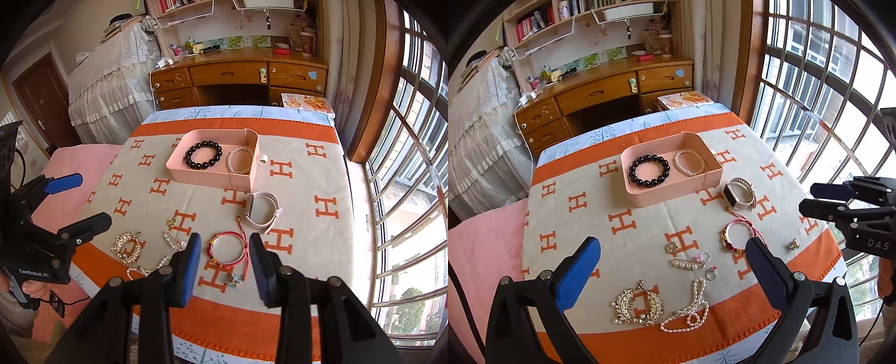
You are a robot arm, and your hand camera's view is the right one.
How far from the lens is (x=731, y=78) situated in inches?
30.16

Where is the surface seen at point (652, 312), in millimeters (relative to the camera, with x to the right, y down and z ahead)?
(-27, 183, 209)

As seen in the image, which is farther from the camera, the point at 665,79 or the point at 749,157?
the point at 665,79

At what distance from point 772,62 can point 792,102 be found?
291 millimetres

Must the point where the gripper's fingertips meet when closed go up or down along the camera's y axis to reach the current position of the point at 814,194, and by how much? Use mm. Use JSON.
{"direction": "up", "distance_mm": 30}

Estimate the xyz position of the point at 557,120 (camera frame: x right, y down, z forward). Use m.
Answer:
(-0.697, -0.429, 0.833)

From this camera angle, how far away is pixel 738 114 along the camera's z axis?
2.802ft

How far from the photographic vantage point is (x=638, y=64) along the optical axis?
0.794 m

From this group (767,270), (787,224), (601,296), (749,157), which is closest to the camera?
(767,270)

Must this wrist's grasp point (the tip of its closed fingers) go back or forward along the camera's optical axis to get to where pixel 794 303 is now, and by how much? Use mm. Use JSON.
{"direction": "back", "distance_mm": 85}

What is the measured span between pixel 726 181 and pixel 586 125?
122.9cm

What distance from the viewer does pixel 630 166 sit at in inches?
14.58

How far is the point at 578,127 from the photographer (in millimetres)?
1051

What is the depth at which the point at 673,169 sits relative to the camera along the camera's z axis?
0.370m

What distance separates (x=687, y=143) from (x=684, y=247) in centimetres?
23.6

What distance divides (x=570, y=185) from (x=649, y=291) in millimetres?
295

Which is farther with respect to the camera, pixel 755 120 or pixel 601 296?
pixel 755 120

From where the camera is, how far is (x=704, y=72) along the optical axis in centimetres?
85.8

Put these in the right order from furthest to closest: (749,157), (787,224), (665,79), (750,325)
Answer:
(665,79) → (749,157) → (787,224) → (750,325)

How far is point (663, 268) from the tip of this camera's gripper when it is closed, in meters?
0.151

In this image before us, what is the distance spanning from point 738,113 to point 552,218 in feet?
3.198

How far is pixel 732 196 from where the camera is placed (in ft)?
0.990

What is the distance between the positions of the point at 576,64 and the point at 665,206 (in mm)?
1428

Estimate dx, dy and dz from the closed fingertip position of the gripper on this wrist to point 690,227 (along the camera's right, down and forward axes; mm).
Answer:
(34, 29, 161)

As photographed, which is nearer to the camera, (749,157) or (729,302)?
(729,302)

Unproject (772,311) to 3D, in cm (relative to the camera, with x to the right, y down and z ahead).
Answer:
(16.3, 19.6, 18.8)

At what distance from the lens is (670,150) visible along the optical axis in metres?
0.397
